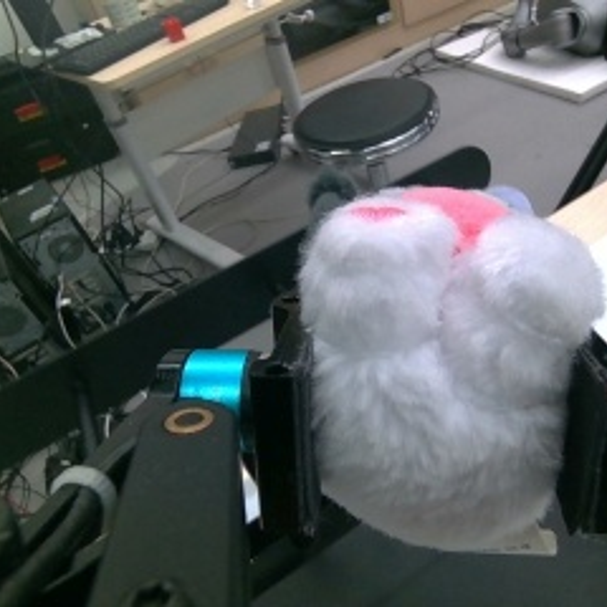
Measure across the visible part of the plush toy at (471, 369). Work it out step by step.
Physical size ≈ 3.8 cm
Endpoints: (317, 369), (570, 369)
Apparent size = 570 - 317 = 253 px
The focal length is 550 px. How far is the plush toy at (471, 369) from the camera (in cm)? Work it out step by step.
Distance from the camera = focal length · physical size / apparent size = 550 · 3.8 / 253 = 8.3 cm
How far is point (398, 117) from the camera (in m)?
1.107
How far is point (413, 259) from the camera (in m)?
0.081
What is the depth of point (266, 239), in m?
1.721
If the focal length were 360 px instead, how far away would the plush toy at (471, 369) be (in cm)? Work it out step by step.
Distance from the camera = focal length · physical size / apparent size = 360 · 3.8 / 253 = 5.4 cm
